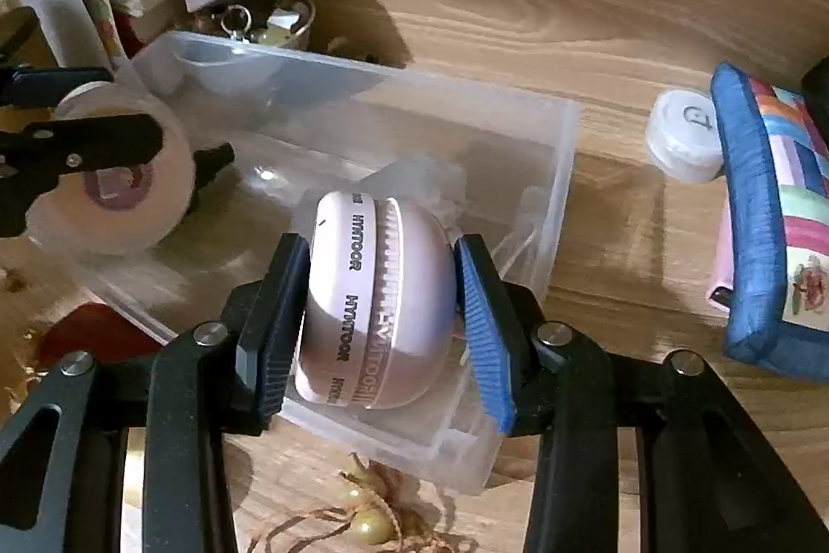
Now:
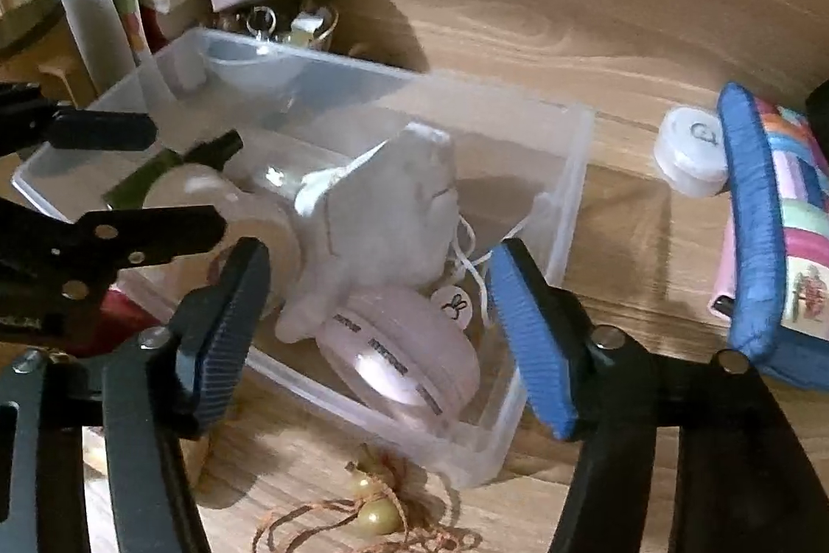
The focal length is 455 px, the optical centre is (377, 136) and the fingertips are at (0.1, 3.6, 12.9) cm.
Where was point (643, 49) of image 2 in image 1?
[631, 32]
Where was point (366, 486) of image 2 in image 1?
[357, 496]
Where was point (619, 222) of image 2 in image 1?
[611, 212]
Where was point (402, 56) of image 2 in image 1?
[382, 47]
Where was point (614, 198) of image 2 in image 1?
[607, 187]
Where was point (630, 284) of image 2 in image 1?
[623, 276]
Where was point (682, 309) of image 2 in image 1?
[679, 301]
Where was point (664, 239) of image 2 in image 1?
[658, 229]
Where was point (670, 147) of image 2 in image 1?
[662, 133]
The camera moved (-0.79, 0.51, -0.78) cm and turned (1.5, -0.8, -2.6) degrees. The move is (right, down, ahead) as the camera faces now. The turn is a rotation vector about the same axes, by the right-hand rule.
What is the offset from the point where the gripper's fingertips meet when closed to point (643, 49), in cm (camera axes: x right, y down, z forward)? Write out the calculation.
Match in image 1: (631, 32)
Lens distortion: too large to triangulate
Depth: about 27.4 cm
Right of the camera: about 18.6 cm
Down from the camera: about -6.0 cm
Offset = (right, down, depth) - fingertips = (18.6, -6.0, 27.4) - (0.1, 3.6, 12.9) = (18.5, -9.6, 14.5) cm
Between the fingers? no
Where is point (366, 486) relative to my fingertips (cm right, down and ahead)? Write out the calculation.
Match in image 1: (357, 496)
Lens distortion: too large to triangulate
Depth: about 14.0 cm
Right of the camera: about -0.4 cm
Down from the camera: about 13.8 cm
Offset = (right, down, depth) - fingertips = (-0.4, 13.8, 14.0) - (0.1, 3.6, 12.9) = (-0.5, 10.2, 1.1) cm
Between the fingers? no
